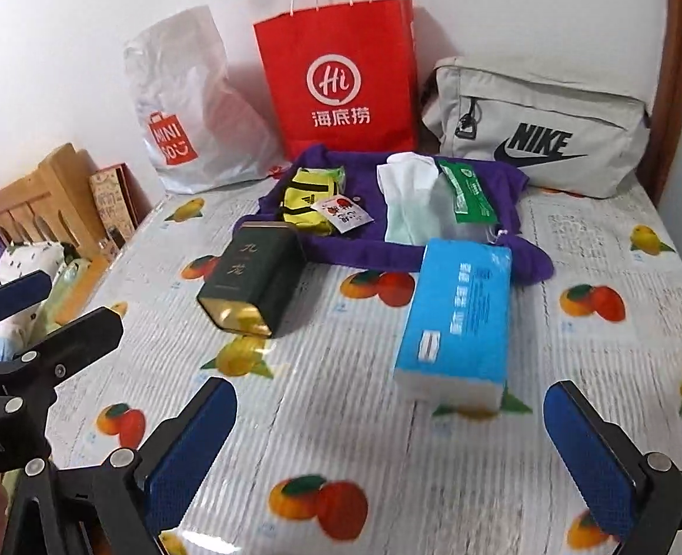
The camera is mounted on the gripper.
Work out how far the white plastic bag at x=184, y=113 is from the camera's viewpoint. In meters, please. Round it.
Roughly 0.49 meters from the viewpoint.
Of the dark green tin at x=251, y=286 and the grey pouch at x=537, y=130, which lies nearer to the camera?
Going with the dark green tin.
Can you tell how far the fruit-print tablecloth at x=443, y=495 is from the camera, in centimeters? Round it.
24 centimeters, roughly.
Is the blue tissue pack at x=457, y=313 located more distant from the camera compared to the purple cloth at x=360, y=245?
no
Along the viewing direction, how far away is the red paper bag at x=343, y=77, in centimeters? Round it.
Roughly 49 centimeters from the viewpoint.
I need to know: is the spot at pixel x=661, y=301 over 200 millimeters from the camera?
yes
